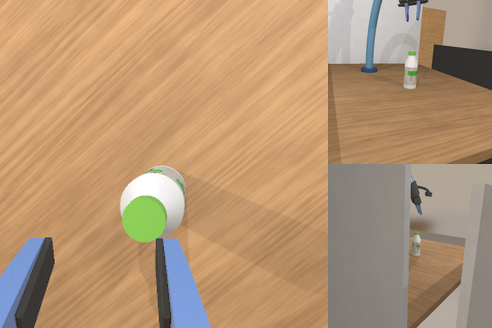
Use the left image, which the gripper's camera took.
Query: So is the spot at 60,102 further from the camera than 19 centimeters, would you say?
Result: Yes
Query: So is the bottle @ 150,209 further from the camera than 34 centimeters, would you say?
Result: No
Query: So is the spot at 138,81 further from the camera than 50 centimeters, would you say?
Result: No
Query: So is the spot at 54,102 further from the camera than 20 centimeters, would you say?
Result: Yes
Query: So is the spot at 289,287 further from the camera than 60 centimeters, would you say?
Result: No
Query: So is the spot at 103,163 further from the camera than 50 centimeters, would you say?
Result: No
